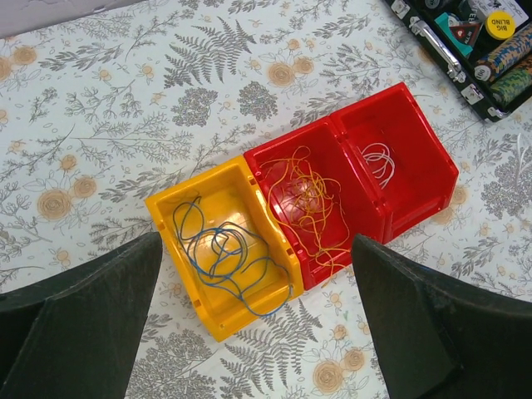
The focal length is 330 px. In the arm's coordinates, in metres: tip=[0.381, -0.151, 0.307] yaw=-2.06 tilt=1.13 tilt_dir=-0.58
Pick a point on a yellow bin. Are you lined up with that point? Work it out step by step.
Yellow bin: pixel (228, 189)
Going straight down, the gripper lands at: (220, 268)
Error right in the picture ~ 0.006 m
Error up in the picture ~ 0.103 m
Picture right, in the arm's axes = (cos(yaw), sin(yaw)) = (cos(-2.06), sin(-2.06)) = (-0.470, -0.883)
Picture up, in the arm's axes = (-sin(yaw), cos(yaw)) = (0.883, -0.470)
Move = error right * picture right + error up * picture up = 0.006 * (-0.470, -0.883) + 0.103 * (0.883, -0.470) = (0.088, -0.054) m
New position = tip + move = (0.381, -0.151) + (0.088, -0.054) = (0.469, -0.205) m
Length of the move = sqrt(0.088**2 + (-0.054)**2) = 0.103 m
Lined up (within 0.02 m)? 0.103 >= 0.02, so no
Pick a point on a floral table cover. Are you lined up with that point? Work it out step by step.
Floral table cover: pixel (125, 101)
Going straight down, the gripper lands at: (220, 268)
Error right in the picture ~ -0.139 m
Error up in the picture ~ 0.222 m
Picture right, in the arm's axes = (cos(yaw), sin(yaw)) = (cos(-2.06), sin(-2.06)) = (-0.470, -0.883)
Picture up, in the arm's axes = (-sin(yaw), cos(yaw)) = (0.883, -0.470)
Move = error right * picture right + error up * picture up = -0.139 * (-0.470, -0.883) + 0.222 * (0.883, -0.470) = (0.261, 0.018) m
New position = tip + move = (0.381, -0.151) + (0.261, 0.018) = (0.642, -0.133) m
Length of the move = sqrt(0.261**2 + 0.018**2) = 0.262 m
Lined up (within 0.02 m)? 0.262 >= 0.02, so no
